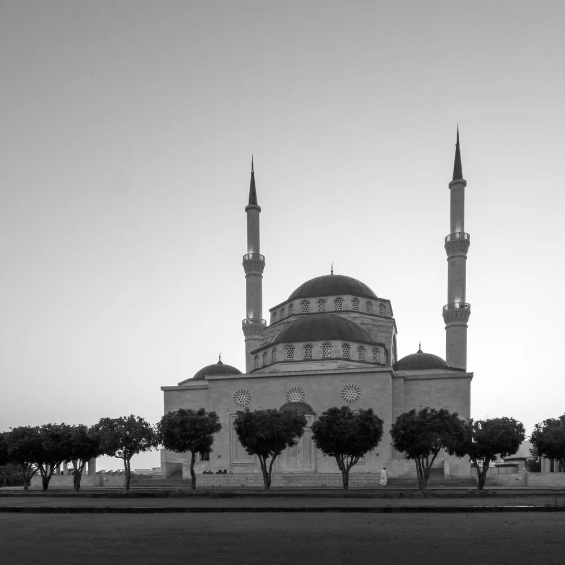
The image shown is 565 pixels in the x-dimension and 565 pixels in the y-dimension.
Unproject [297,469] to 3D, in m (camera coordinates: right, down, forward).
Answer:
(0.99, 12.33, 45.56)

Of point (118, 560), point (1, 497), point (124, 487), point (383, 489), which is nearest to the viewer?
point (118, 560)

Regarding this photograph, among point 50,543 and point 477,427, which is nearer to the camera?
point 50,543

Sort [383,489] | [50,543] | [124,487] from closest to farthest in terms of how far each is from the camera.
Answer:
[50,543] → [383,489] → [124,487]

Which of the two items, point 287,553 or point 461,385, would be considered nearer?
point 287,553

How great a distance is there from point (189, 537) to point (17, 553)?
312cm

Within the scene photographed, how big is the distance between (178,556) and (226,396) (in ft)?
130

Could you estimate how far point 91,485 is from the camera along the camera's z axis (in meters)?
45.3

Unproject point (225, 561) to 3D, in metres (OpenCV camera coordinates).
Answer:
(-0.80, 3.89, 9.65)

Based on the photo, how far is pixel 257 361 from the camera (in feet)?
174

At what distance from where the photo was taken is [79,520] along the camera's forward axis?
647 inches

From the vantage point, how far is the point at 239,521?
15.6 metres

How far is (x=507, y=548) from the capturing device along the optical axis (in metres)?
10.7

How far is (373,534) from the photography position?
12.8 meters

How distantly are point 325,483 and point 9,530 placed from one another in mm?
28541

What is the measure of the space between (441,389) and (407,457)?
13.7m

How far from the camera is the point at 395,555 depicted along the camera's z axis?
402 inches

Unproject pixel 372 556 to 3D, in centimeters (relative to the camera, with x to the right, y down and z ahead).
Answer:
(132, 402, 1016)

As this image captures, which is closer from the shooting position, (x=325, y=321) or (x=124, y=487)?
(x=124, y=487)

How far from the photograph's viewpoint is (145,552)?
10516 mm

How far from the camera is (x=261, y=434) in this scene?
34.2 m

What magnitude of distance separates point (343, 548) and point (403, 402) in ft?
128

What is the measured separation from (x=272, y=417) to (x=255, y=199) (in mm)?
29629
